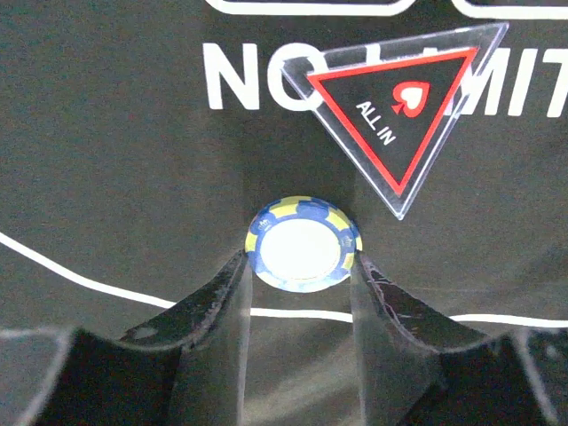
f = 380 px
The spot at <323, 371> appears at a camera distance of 0.193 metres.
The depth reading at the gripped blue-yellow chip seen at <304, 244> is 0.134 metres.
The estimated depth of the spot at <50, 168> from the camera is 0.157 metres.
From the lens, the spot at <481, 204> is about 0.144 metres away.
